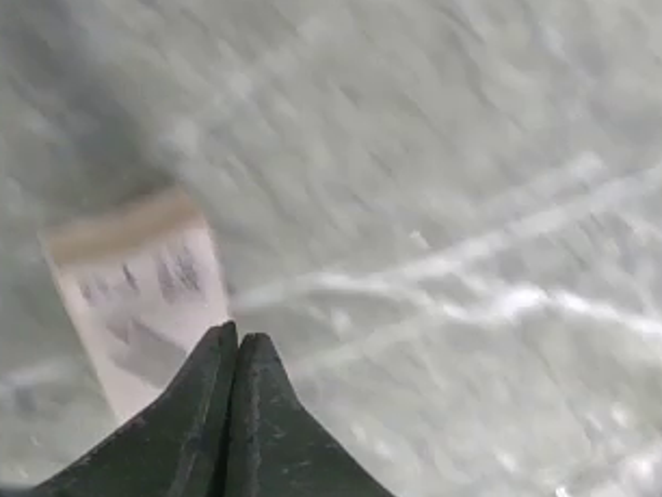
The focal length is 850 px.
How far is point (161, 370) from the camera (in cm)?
18.4
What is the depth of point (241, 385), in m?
0.113
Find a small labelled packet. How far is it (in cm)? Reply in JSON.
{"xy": [137, 269], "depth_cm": 16.4}
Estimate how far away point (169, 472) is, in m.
0.083
